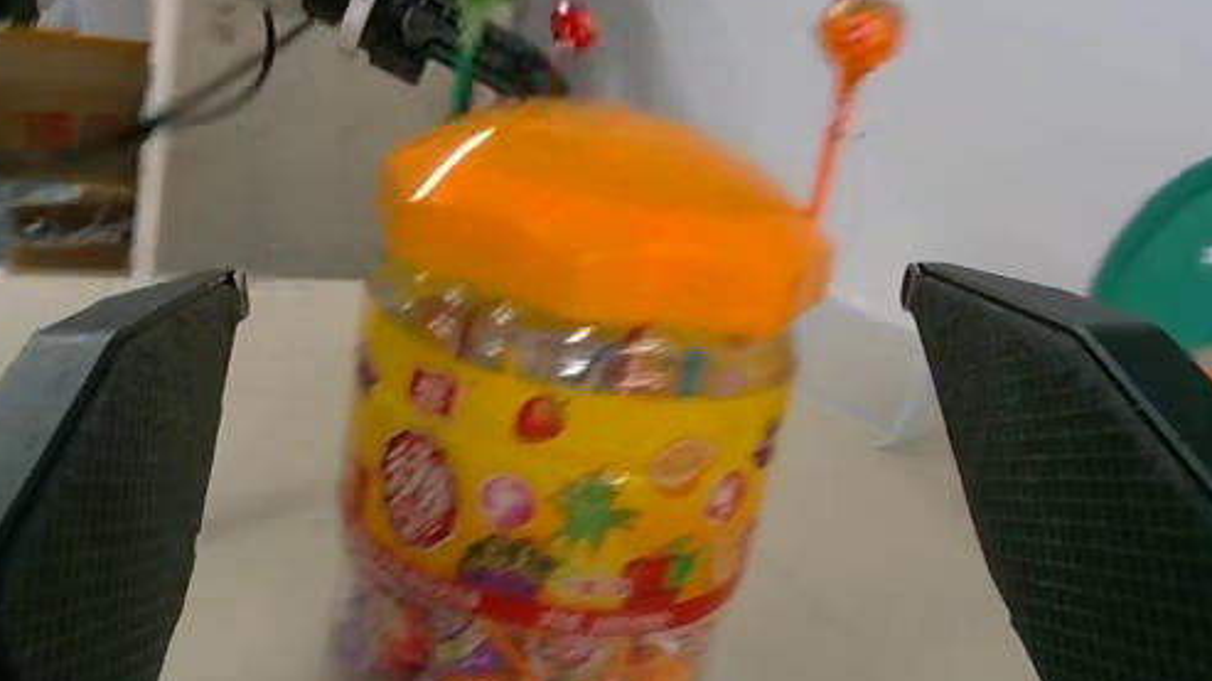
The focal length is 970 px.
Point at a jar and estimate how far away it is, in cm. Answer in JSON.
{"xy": [596, 279], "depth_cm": 24.7}
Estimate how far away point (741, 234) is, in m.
0.26
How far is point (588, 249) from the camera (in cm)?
24.6
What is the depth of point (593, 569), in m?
0.27
